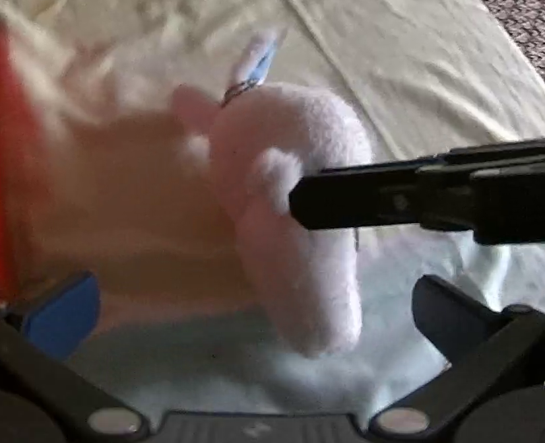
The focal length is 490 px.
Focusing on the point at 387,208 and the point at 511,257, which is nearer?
the point at 387,208

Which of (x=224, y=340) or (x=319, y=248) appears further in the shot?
(x=224, y=340)

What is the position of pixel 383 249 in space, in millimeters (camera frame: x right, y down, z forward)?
(61, 16, 265)

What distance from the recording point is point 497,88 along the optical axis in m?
0.36

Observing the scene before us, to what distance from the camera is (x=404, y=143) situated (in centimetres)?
30.5

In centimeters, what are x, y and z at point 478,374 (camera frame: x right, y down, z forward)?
(3.4, 2.6, 7.4)

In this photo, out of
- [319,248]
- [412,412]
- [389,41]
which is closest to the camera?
[412,412]

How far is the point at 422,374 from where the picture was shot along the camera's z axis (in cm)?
23.5

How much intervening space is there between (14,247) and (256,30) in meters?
0.22

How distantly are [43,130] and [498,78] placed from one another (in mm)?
344

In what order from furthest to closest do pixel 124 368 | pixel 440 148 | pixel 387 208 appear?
pixel 440 148, pixel 124 368, pixel 387 208

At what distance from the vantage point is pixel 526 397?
6.3 centimetres

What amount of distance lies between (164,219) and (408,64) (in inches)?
8.61

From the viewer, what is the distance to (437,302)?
0.12 metres

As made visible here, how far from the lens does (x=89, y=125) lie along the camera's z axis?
255mm

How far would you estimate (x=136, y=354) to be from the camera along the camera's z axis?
8.26 inches

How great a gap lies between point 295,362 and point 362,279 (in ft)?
0.19

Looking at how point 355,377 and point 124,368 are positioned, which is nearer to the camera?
point 124,368

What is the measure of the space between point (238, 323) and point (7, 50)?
21.4cm

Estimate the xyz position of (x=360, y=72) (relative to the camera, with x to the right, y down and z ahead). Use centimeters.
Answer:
(6.2, -10.2, 32.7)

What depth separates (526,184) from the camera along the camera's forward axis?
0.328 feet

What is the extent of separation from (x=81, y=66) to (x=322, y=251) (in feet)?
0.65

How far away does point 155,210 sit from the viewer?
0.24 metres
